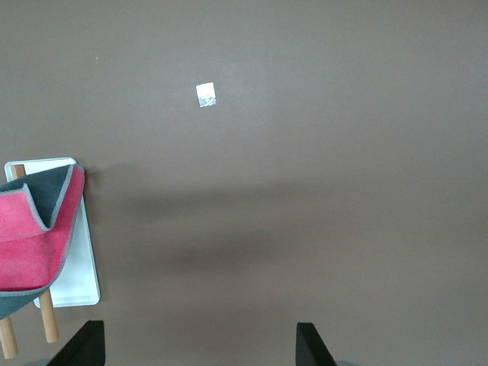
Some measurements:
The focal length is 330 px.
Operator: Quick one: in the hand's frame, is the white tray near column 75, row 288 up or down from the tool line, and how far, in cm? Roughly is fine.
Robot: 11 cm down
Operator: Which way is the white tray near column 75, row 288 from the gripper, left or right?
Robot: Left
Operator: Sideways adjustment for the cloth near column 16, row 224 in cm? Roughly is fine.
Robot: 23 cm to the left
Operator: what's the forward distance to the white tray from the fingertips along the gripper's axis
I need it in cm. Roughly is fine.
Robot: About 36 cm
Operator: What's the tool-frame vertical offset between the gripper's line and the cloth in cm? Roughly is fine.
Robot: 2 cm up
